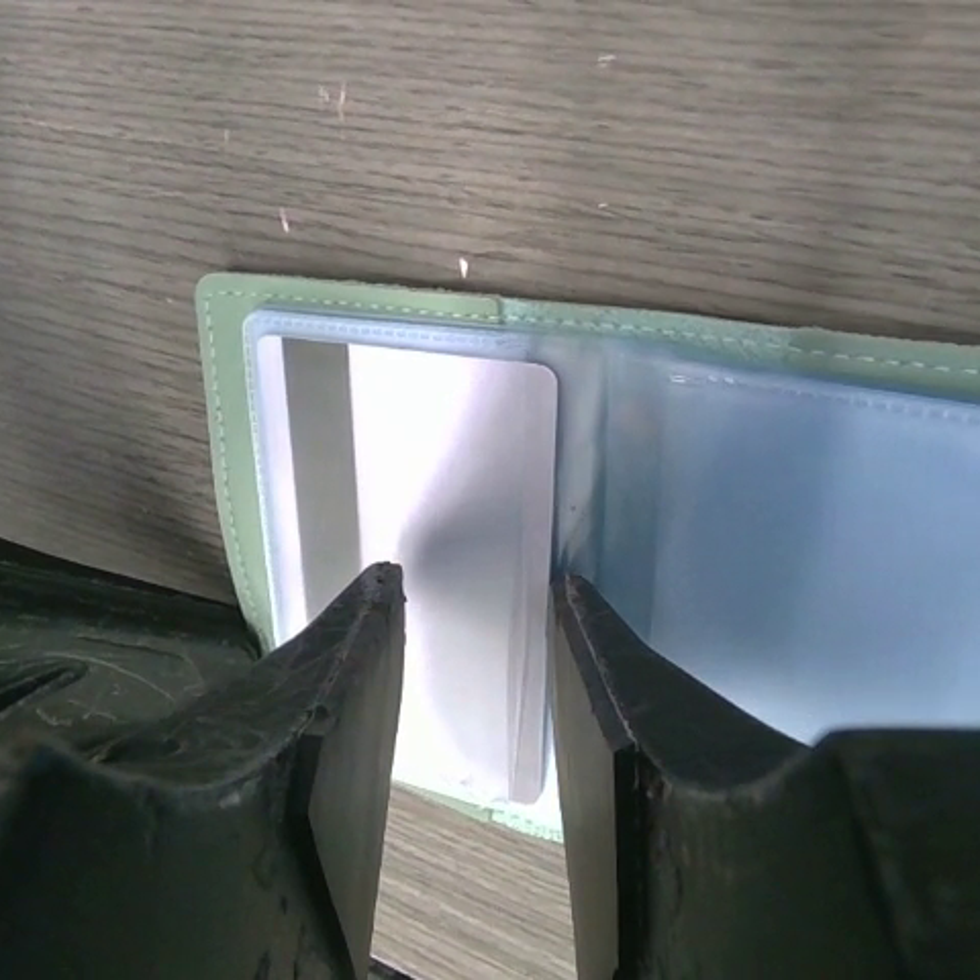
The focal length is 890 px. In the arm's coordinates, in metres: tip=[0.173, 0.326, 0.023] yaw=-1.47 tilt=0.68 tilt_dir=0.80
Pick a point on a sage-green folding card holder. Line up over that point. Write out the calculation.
Sage-green folding card holder: pixel (795, 474)
Where the gripper would land: (496, 572)
Offset right in the image ~ 0.048 m
Offset up in the image ~ 0.026 m
Image right, in the arm's axes = (cos(yaw), sin(yaw)) = (cos(-1.47), sin(-1.47)) = (0.101, -0.995)
Image up, in the arm's axes = (-sin(yaw), cos(yaw)) = (0.995, 0.101)
Move = offset right * image right + offset up * image up = 0.048 * (0.101, -0.995) + 0.026 * (0.995, 0.101) = (0.031, -0.045) m
New position = tip + move = (0.173, 0.326) + (0.031, -0.045) = (0.204, 0.281) m
Distance to move = sqrt(0.031**2 + (-0.045)**2) = 0.055 m
Lined up already (within 0.02 m)? 0.055 >= 0.02, so no
